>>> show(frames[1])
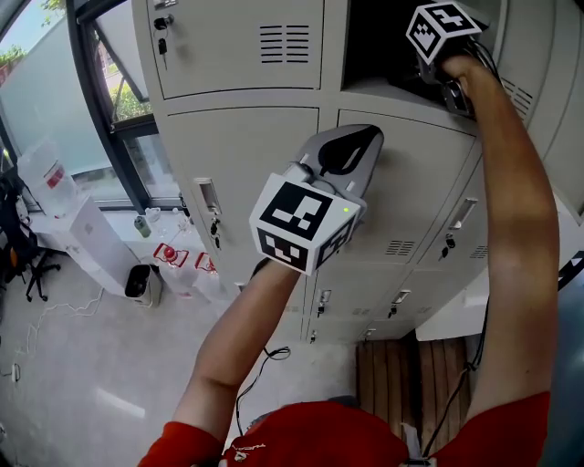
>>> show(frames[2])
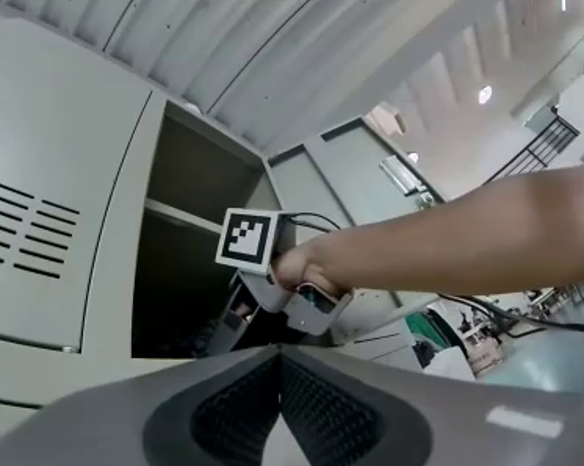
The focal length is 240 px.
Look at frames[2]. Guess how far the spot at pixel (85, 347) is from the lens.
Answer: Approximately 0.097 m.
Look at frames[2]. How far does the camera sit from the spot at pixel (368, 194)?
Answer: Around 0.404 m.
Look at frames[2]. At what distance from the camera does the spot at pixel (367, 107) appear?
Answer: Depth: 1.475 m.
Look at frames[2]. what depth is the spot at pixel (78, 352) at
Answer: 0.094 m, roughly.
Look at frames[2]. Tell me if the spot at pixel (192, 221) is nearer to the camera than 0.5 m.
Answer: yes
